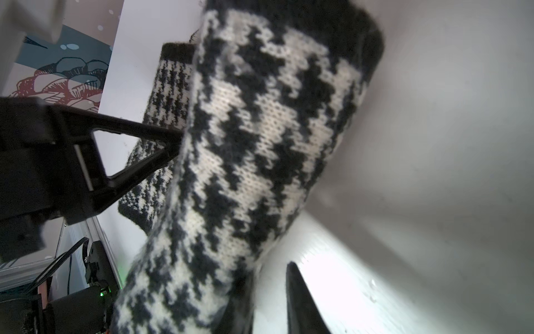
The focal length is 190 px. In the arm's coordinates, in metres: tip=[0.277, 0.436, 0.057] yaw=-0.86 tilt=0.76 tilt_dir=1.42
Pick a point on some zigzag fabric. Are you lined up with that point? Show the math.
Zigzag fabric: pixel (286, 58)
Where the gripper would land, going straight down: (298, 249)
Offset right in the image ≈ 0.028 m (as if seen from straight overhead; perspective puts the point's pixel left of the landing spot)
Offset up in the image ≈ 0.078 m
Image right, in the arm's axes = (cos(yaw), sin(yaw)) = (cos(-0.86), sin(-0.86)) = (0.652, -0.758)
Image up, in the arm's axes = (-sin(yaw), cos(yaw)) = (0.758, 0.652)
Move = offset right · image right + offset up · image up = 0.028 · (0.652, -0.758) + 0.078 · (0.758, 0.652) = (0.077, 0.030) m
Goal = tip + move = (0.277, 0.436) + (0.077, 0.030) = (0.354, 0.466) m
Distance to move = √(0.077² + 0.030²) = 0.083 m
Lined up (within 0.02 m)? 0.083 ≥ 0.02, so no
